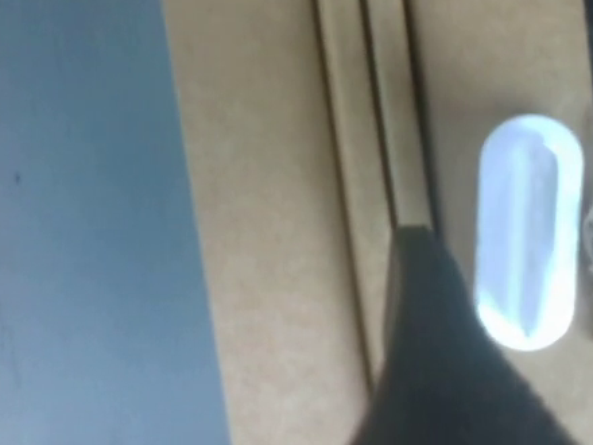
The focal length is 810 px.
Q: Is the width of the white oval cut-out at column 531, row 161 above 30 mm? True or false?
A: false
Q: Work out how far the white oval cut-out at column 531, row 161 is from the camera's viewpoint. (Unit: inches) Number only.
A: 5.2
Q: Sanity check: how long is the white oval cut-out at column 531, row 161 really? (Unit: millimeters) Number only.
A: 40
